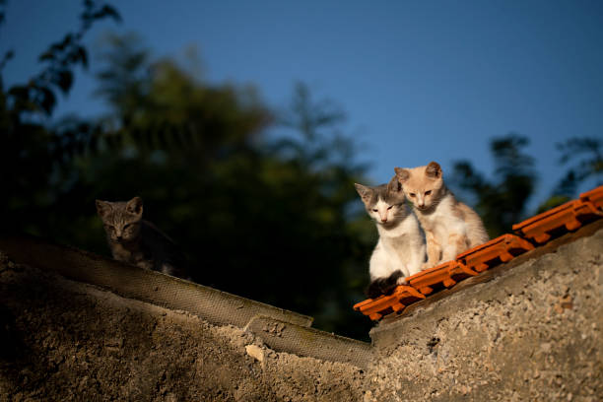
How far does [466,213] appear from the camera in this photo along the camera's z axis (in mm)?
3959

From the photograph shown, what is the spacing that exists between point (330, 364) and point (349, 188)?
16825mm

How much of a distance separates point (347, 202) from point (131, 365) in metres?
18.0

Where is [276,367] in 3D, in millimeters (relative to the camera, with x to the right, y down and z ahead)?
(-159, 1054, 3309)

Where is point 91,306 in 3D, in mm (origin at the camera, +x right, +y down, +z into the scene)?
(-1113, 560, 2758)

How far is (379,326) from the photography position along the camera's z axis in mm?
3670

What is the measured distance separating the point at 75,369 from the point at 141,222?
7.58ft

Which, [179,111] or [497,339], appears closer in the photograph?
[497,339]

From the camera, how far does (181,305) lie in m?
3.12

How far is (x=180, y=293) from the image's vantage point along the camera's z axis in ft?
10.3

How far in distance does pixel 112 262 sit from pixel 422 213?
228 cm

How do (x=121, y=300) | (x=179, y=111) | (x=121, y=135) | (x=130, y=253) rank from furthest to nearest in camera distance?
(x=179, y=111), (x=121, y=135), (x=130, y=253), (x=121, y=300)

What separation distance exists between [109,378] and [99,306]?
380 mm

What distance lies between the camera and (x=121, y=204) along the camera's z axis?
4.85 meters

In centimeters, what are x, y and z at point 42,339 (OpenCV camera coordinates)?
(-126, 67, 254)

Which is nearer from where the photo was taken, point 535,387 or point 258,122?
point 535,387

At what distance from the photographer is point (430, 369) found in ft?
10.3

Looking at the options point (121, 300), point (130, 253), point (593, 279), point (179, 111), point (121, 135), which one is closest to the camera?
point (593, 279)

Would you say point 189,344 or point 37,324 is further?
point 189,344

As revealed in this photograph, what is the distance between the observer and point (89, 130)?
5746 mm

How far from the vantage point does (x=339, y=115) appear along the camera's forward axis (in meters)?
22.5

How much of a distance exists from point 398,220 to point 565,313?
174cm

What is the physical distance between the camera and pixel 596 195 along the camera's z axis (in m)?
2.40
